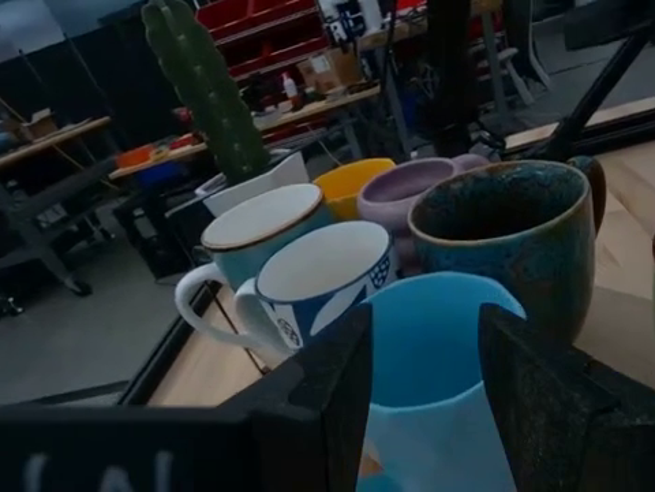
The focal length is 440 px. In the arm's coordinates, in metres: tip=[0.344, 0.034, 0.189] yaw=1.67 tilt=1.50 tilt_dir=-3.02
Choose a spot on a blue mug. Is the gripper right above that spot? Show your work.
Blue mug: at (425, 349)
Where the gripper would land: below the image
Gap right in the image: about -0.017 m
Gap up in the image: about 0.098 m
Image right, in the arm's axes = (cos(yaw), sin(yaw)) = (cos(1.67), sin(1.67)) = (-0.099, 0.995)
Image up, in the arm's axes = (-sin(yaw), cos(yaw)) = (-0.995, -0.099)
Move = gap right * image right + gap up * image up = -0.017 * (-0.099, 0.995) + 0.098 * (-0.995, -0.099) = (-0.096, -0.027) m
Target = tip + move = (0.344, 0.034) + (-0.096, -0.027) = (0.248, 0.007) m
Length of the move = sqrt((-0.096)^2 + (-0.027)^2) = 0.100 m
Lined up (within 0.02 m)? 0.100 >= 0.02, so no
